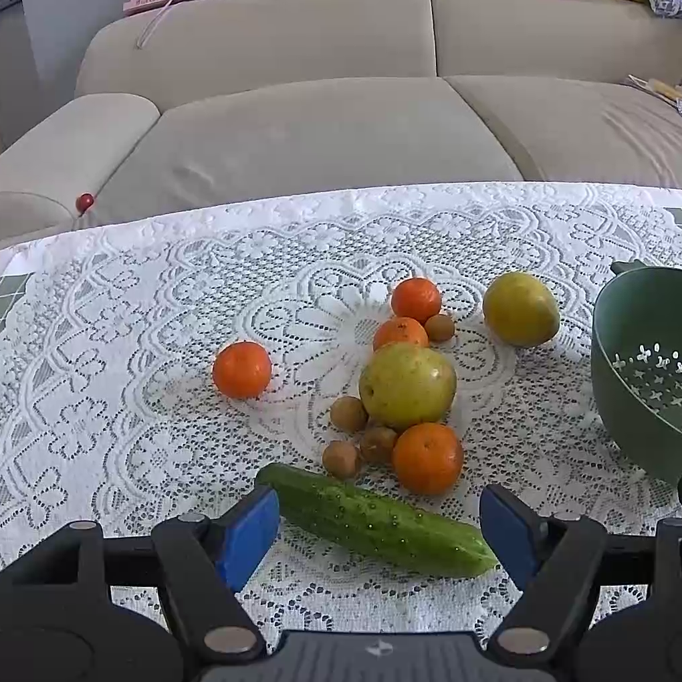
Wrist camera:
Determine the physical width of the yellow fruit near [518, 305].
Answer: approx. 6.7 cm
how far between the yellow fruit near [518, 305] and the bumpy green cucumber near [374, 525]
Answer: approx. 21.6 cm
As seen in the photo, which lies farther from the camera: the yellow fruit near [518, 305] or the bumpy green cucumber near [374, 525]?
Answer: the yellow fruit
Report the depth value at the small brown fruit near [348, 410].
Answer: approx. 36.1 cm
